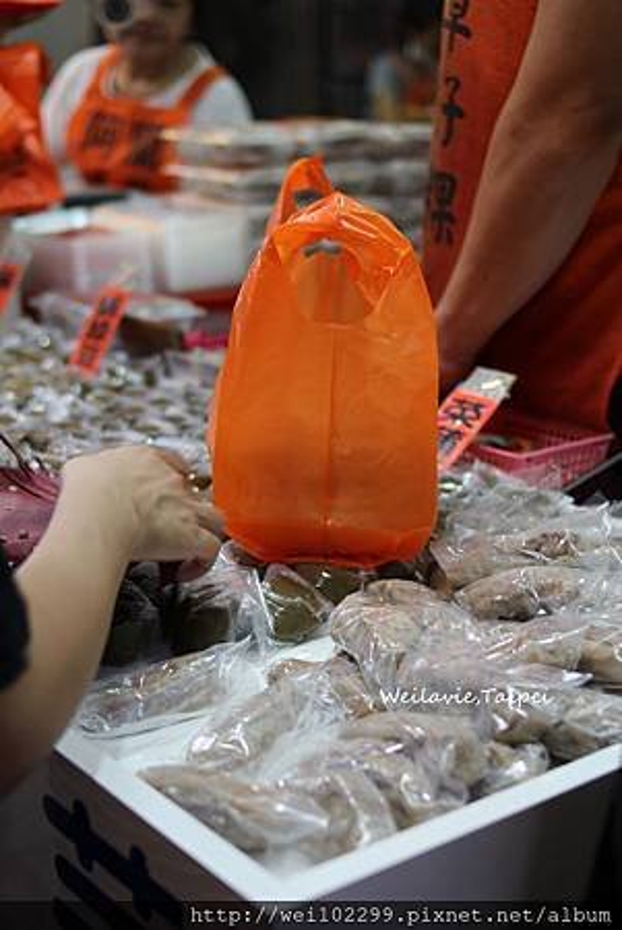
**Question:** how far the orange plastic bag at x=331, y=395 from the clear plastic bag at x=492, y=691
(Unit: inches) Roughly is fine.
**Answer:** 13 in.

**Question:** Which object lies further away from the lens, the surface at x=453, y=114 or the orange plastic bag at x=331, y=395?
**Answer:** The surface at x=453, y=114.

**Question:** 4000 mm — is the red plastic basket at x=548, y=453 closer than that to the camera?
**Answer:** Yes.

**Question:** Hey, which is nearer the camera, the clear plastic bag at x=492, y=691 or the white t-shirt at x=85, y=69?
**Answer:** The clear plastic bag.

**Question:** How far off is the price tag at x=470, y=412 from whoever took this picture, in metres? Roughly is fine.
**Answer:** 1.96 m.

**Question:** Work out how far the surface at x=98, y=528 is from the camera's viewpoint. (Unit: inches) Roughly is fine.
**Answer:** 59 in.

